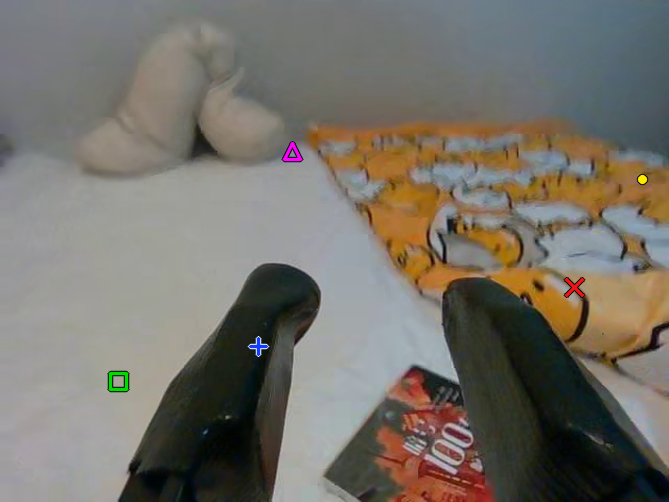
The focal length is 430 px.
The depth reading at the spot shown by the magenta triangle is 109.2 cm.
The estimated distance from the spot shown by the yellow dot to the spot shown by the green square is 95.4 cm.
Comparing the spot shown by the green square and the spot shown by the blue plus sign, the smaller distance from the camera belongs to the spot shown by the blue plus sign.
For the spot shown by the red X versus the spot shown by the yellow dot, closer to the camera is the spot shown by the red X.
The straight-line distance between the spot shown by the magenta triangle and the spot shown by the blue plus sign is 106.2 cm.
